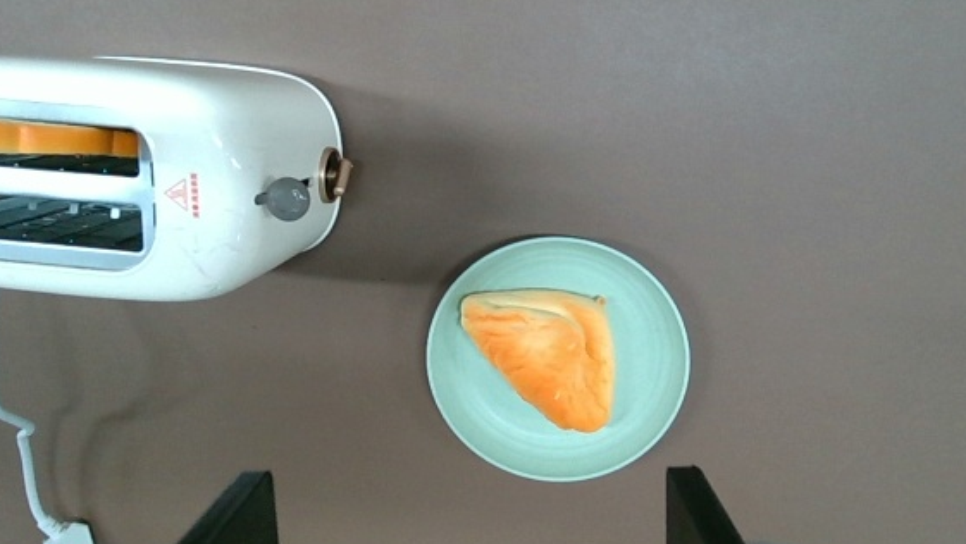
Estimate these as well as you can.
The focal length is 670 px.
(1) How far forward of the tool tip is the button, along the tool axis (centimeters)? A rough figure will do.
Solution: 21
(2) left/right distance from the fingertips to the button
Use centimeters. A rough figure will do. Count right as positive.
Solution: -12
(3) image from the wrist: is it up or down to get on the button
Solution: up
